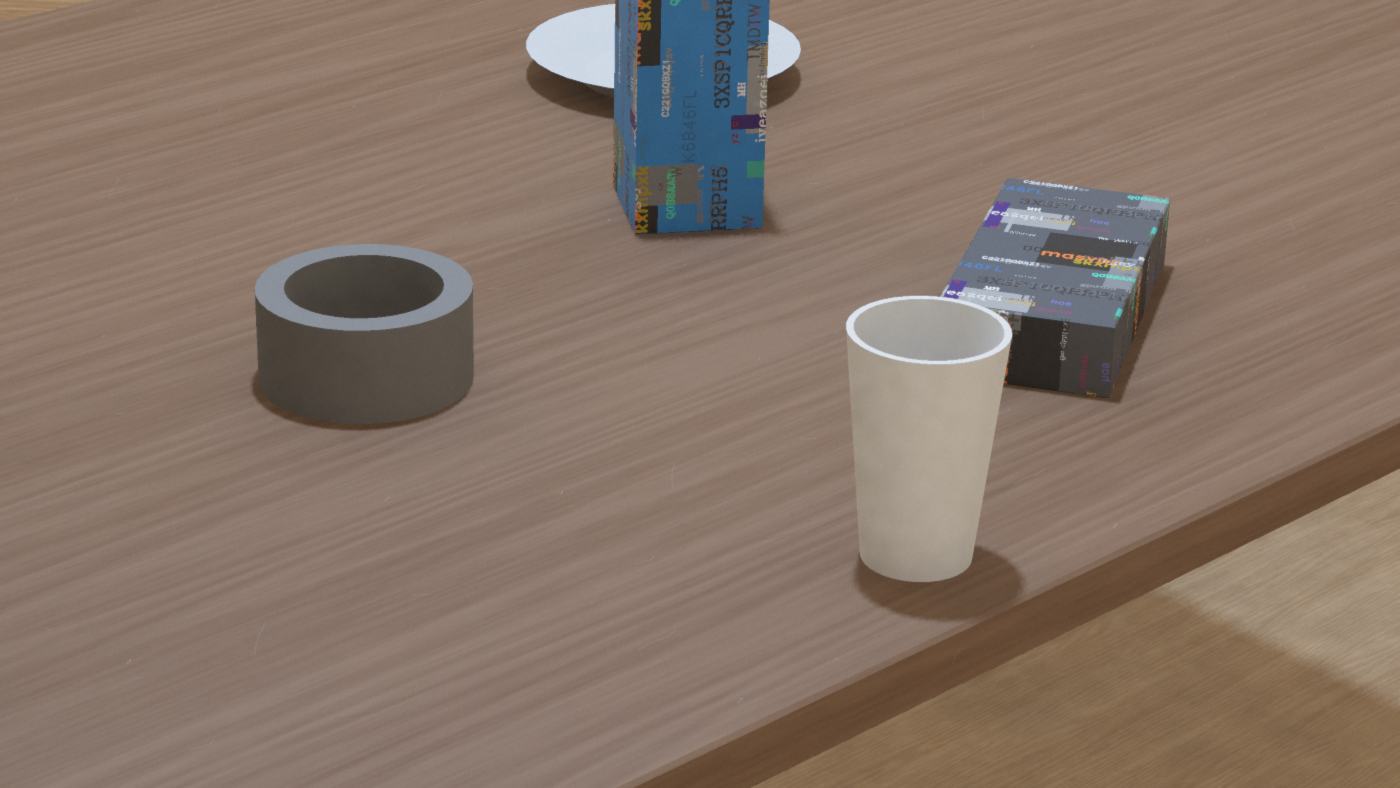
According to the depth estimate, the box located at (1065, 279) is 1.5 meters from the camera.
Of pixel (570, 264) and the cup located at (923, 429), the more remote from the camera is pixel (570, 264).
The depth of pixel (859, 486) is 1.3 meters.
